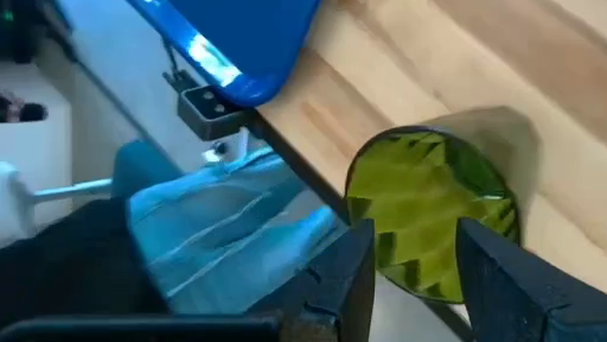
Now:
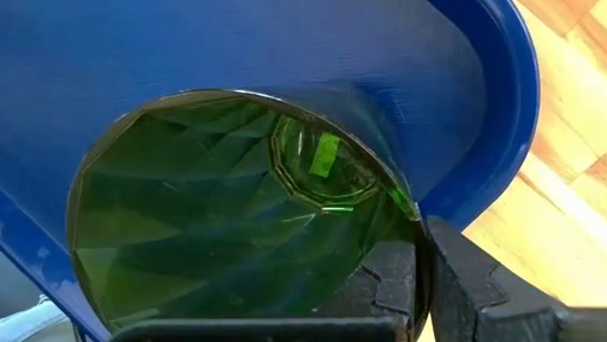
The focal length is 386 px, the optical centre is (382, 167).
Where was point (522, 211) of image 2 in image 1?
out of view
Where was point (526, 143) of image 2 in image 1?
out of view
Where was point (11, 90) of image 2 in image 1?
out of view
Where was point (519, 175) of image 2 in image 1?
out of view
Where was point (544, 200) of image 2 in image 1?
out of view
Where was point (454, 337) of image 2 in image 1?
on the gripper
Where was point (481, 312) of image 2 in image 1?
on the gripper
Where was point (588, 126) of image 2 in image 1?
out of view
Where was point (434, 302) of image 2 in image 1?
on the gripper
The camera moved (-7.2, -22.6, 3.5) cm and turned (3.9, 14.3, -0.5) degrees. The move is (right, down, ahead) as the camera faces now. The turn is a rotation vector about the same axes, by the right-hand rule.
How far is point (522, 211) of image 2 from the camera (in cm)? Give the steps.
Match in image 1: out of view, so can't triangulate
Depth ≈ 19.3 cm
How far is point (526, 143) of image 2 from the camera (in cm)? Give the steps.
Match in image 1: out of view, so can't triangulate
Depth ≈ 16.2 cm
